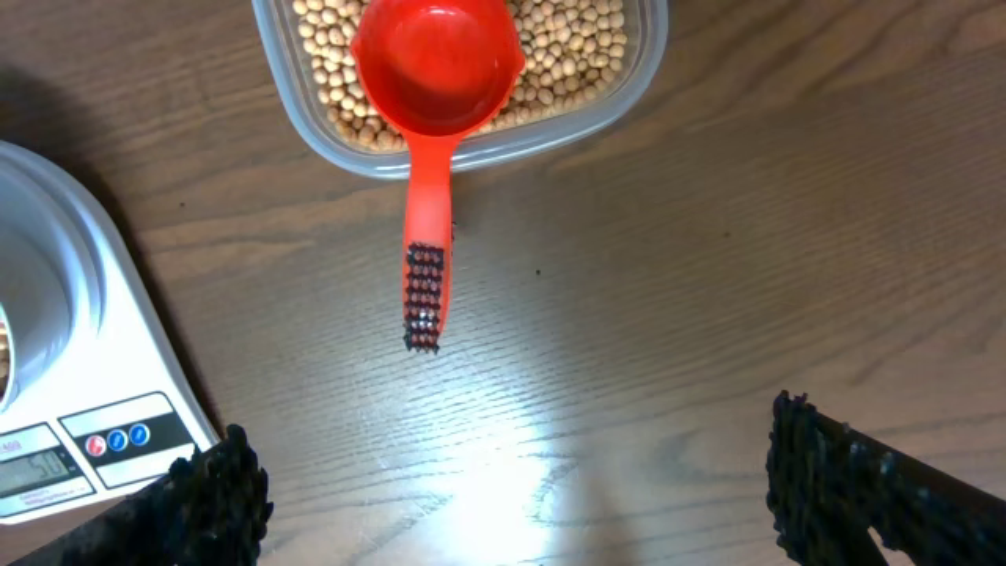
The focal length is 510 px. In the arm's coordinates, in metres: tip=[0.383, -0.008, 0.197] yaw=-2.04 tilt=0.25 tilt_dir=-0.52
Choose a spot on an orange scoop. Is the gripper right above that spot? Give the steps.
Orange scoop: at (437, 55)
Spot straight below the gripper: (495, 275)
Gap right in the picture ~ -0.025 m
Gap up in the picture ~ 0.105 m
Picture right, in the arm's axes = (cos(yaw), sin(yaw)) = (cos(-2.04), sin(-2.04)) = (-0.452, -0.892)
Picture up, in the arm's axes = (-sin(yaw), cos(yaw)) = (0.892, -0.452)
Move = gap right * picture right + gap up * picture up = -0.025 * (-0.452, -0.892) + 0.105 * (0.892, -0.452) = (0.105, -0.025) m
New position = tip + move = (0.383, -0.008) + (0.105, -0.025) = (0.488, -0.033) m
Distance to move = sqrt(0.105**2 + (-0.025)**2) = 0.108 m
Lined up (within 0.02 m)? 0.108 >= 0.02, so no
